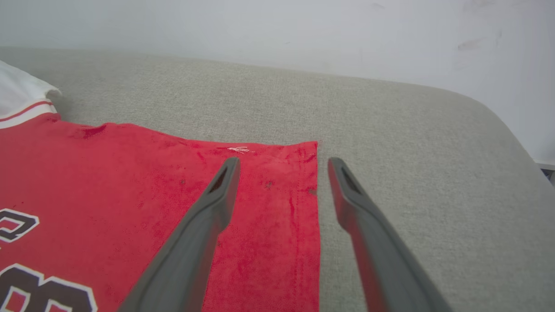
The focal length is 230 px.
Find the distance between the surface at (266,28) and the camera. 47 cm
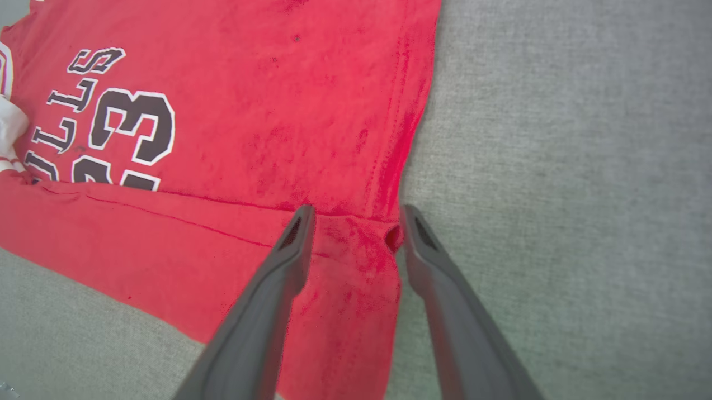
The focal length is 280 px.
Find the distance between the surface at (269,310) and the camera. 7 cm
